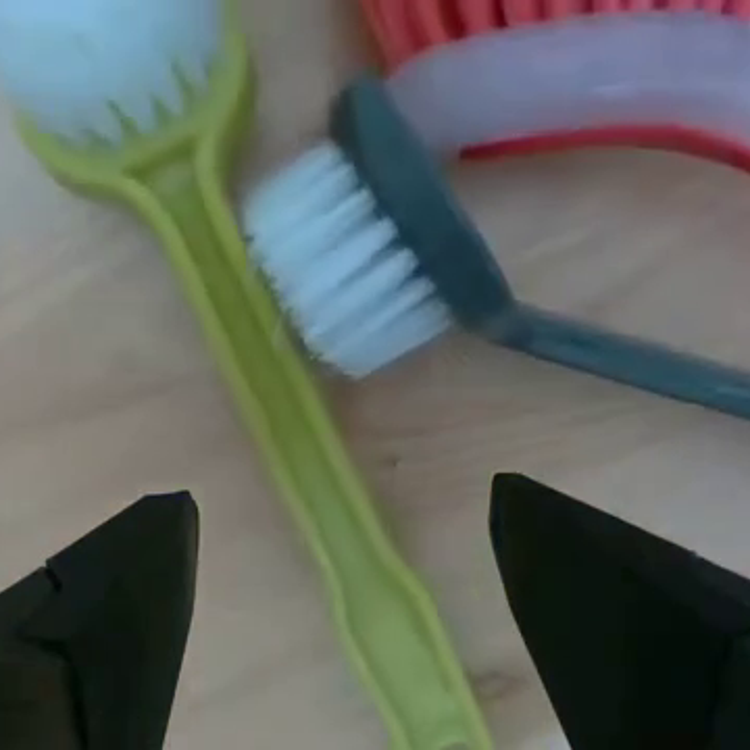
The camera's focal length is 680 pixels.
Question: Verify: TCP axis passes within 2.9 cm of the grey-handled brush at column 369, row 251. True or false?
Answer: False

